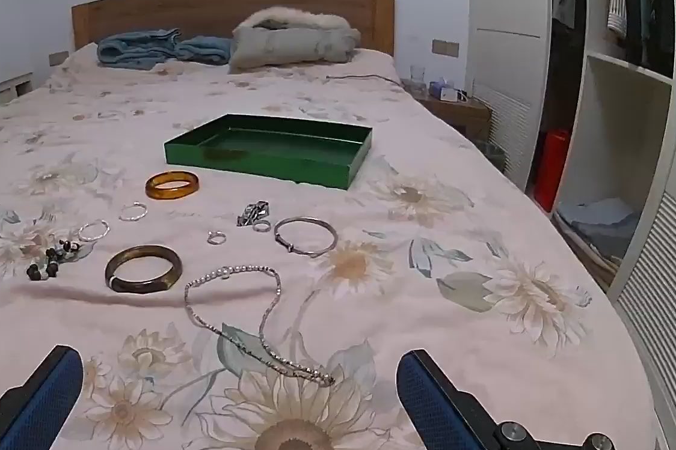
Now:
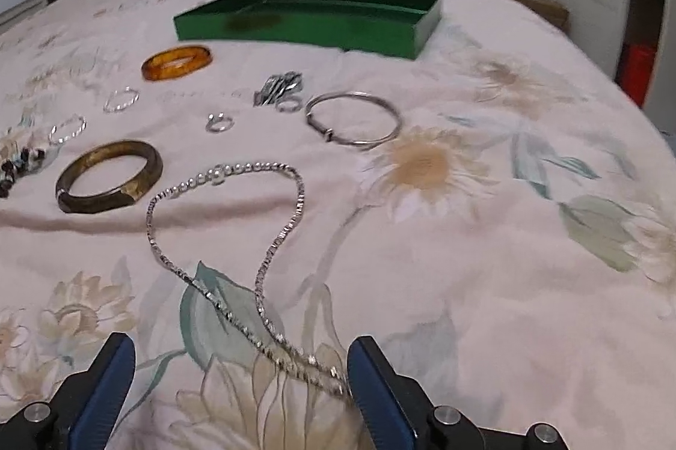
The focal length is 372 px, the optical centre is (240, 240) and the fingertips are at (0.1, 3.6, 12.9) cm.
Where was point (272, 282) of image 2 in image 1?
[268, 332]
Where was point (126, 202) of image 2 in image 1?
[164, 287]
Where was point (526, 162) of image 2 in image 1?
[419, 257]
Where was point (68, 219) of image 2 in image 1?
[123, 296]
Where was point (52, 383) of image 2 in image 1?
[138, 395]
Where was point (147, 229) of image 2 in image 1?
[185, 305]
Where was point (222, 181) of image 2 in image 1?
[228, 277]
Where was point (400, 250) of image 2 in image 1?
[338, 313]
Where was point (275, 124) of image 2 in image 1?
[255, 240]
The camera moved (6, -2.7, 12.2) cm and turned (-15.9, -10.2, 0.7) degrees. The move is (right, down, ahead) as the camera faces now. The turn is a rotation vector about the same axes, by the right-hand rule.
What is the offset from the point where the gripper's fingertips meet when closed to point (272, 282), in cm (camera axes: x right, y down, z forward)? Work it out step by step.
Match in image 1: (268, 332)
Lens distortion: small
Corrected for the turn = (268, 332) rotated by (15.9, 10.2, -0.7) degrees = (335, 227)
Parallax in x = 335 − 272 = 63 px
Pixels from centre = 335 − 240 = 95 px
Depth = (focal length × move right − pixels from centre × move ahead) / parallax = (372 × 6 − 95 × 12.2) / 63 = (2232 − 1159) / 63 = 1073 / 63 = 17.0 cm
Right of the camera = (x − centre x) × depth / focal length = (272 − 240) × 17.0 / 372 = 1.5 cm
Down from the camera = (y − centre y) × depth / focal length = (282 − 240) × 17.0 / 372 = 1.9 cm
From the fingertips = (right, down, depth) − fingertips = (1.5, 1.9, 17.0) − (0.1, 3.6, 12.9) = (1.4, -1.7, 4.1) cm
Between the fingers? no
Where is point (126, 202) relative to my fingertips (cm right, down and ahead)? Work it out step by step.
Match in image 1: (164, 287)
Lens distortion: small
Corrected for the turn = (164, 287) rotated by (15.9, 10.2, -0.7) degrees = (231, 183)
Parallax in x = 231 − 126 = 105 px
Pixels from centre = 231 − 240 = -9 px
Depth = (focal length × move right − pixels from centre × move ahead) / parallax = (372 × 6 − (-9) × 12.2) / 105 = (2232 − (-109.8)) / 105 = 2341.8 / 105 = 22.3 cm
Right of the camera ≈ -7.1 cm
Down from the camera ≈ -2.4 cm
From the fingertips = (right, down, depth) − fingertips = (-7.1, -2.4, 22.3) − (0.1, 3.6, 12.9) = (-7.2, -6.0, 9.4) cm
Between the fingers? no
